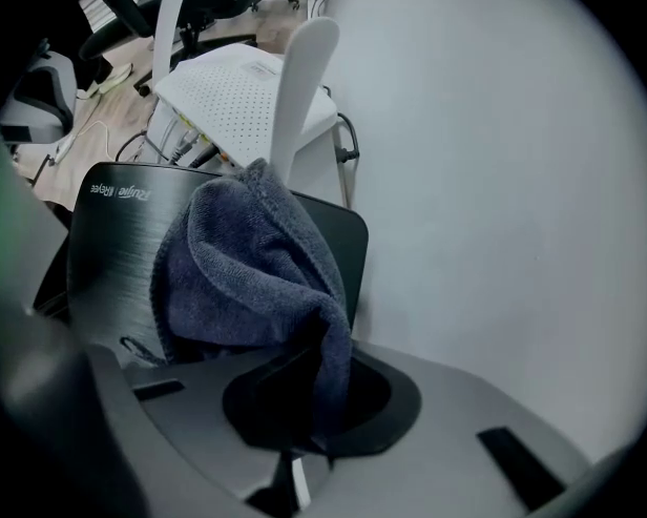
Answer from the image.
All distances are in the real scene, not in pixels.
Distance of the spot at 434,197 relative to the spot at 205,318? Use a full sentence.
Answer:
The 3D distance between the spot at 205,318 and the spot at 434,197 comes to 0.187 metres.
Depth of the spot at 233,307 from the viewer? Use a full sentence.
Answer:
From the viewpoint of this photo, the spot at 233,307 is 0.090 metres away.
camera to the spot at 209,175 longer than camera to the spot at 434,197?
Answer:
No.
